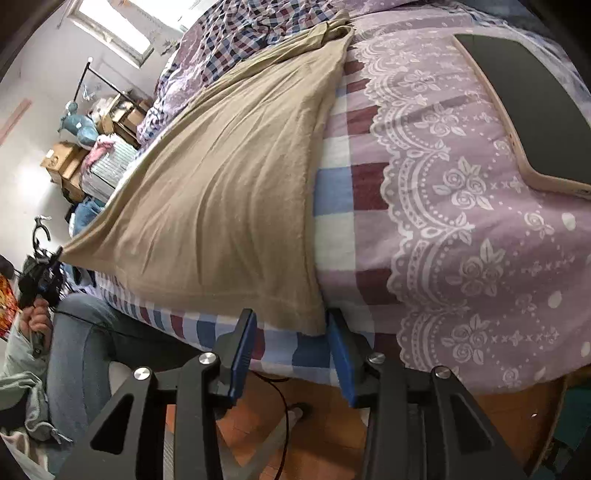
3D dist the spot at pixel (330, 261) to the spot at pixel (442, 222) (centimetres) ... 5.0
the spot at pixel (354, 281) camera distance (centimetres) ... 9.3
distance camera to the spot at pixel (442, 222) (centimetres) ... 7.4
